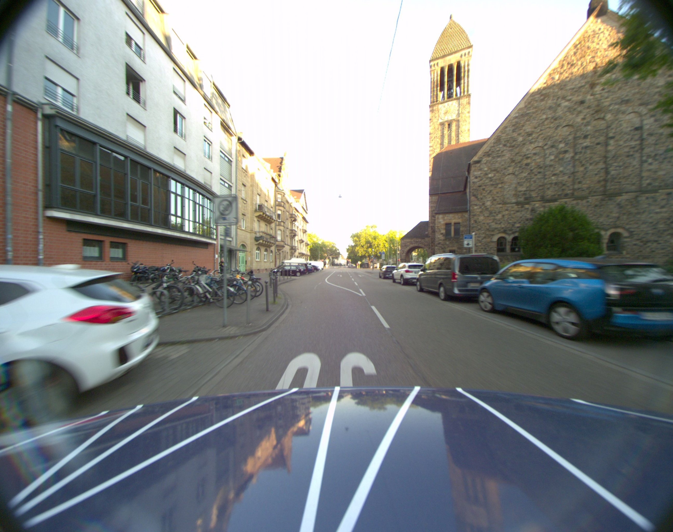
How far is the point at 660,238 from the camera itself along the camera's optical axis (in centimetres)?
1637

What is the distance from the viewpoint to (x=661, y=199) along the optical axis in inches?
643

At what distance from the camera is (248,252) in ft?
97.8

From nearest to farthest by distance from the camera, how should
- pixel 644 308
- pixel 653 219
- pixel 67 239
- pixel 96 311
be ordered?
pixel 96 311, pixel 644 308, pixel 67 239, pixel 653 219

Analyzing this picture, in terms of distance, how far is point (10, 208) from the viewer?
28.0 ft

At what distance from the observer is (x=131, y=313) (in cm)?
309

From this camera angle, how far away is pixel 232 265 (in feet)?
85.8

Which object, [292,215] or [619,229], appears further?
[292,215]

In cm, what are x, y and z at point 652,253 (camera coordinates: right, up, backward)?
(2199, 106, -1650)

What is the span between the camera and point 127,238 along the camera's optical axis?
13177 millimetres

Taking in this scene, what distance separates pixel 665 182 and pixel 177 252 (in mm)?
34546

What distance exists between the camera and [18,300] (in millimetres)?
2231

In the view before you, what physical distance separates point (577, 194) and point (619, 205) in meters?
2.54

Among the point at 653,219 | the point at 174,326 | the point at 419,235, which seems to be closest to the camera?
the point at 174,326

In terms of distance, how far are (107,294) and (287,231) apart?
48.0 meters

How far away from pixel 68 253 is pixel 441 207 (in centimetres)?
2872

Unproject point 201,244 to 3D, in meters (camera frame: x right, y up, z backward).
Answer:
(-11.53, 2.04, -19.99)

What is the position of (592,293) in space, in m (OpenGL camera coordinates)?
(4.42, -0.44, -4.10)

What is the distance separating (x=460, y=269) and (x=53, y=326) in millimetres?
9421

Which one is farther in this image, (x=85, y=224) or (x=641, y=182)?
(x=641, y=182)

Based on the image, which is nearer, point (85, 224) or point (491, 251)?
point (85, 224)

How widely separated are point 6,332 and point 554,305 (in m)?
7.69

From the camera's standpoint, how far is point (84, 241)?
36.1 ft
